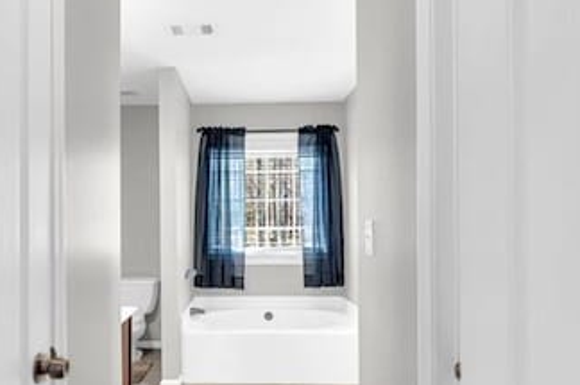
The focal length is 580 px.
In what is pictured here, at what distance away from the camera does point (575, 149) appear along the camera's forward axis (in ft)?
2.03

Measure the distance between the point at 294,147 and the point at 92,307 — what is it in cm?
422

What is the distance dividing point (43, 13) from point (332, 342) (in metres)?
3.73

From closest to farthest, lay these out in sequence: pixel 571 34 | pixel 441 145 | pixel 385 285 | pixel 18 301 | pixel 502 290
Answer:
pixel 571 34, pixel 502 290, pixel 18 301, pixel 441 145, pixel 385 285

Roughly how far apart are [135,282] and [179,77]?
6.48 ft

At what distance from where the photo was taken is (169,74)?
449 centimetres

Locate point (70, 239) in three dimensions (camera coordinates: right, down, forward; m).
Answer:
(-0.61, 0.13, 1.56)

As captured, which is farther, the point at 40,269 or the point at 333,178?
the point at 333,178

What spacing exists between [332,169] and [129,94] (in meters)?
2.05

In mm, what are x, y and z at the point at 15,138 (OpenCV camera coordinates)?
(-569, -111, 1155)

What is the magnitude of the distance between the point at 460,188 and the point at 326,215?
4.84 meters

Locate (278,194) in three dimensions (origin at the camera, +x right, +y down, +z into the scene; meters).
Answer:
(-0.14, 0.02, 5.95)

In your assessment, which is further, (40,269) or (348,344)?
(348,344)

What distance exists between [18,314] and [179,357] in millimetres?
3482

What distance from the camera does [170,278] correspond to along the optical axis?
4.44m

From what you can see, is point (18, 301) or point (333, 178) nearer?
point (18, 301)

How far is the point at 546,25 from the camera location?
26.3 inches

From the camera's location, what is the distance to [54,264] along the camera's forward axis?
1.37m

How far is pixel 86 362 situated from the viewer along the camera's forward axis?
5.59ft

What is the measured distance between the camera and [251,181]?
5.92 m

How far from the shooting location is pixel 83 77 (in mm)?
1730

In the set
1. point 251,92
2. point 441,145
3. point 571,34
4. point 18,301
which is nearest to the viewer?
point 571,34

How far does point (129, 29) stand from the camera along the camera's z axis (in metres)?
3.56
